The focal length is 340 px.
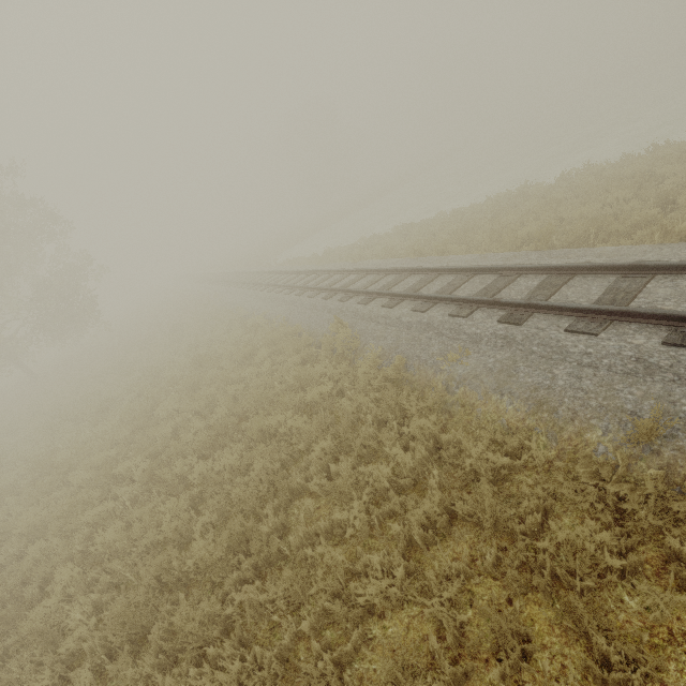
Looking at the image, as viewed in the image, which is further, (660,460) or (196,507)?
(196,507)

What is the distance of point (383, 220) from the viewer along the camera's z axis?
100 feet

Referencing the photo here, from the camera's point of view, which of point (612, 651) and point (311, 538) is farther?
point (311, 538)

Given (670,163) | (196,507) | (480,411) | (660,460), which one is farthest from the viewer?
(670,163)

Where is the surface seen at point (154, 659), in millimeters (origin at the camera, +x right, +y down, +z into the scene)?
(-2288, 3852, 4172)

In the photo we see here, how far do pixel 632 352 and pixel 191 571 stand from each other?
7.00 meters

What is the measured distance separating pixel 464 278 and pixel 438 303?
126cm

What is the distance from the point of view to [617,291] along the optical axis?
587 cm

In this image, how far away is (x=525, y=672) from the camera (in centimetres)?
298

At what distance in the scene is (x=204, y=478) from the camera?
23.8ft

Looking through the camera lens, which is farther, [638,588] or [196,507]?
[196,507]

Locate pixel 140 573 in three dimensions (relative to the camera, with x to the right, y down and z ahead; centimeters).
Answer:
(-305, 349, 518)

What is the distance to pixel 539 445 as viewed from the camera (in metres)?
4.60

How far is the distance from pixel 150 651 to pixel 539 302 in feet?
25.1

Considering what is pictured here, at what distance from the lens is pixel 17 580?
628 cm

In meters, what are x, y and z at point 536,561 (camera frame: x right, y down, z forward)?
(2.06, 2.32, 3.65)

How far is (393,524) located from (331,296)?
9118 mm

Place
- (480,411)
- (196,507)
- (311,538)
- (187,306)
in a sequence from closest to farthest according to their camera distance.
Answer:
(311,538), (480,411), (196,507), (187,306)

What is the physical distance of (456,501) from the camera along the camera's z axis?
14.3 feet

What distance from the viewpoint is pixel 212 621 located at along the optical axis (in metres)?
4.25

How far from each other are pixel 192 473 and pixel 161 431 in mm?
2401

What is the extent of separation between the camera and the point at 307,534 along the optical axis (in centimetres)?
473

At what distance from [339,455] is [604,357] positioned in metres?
4.21
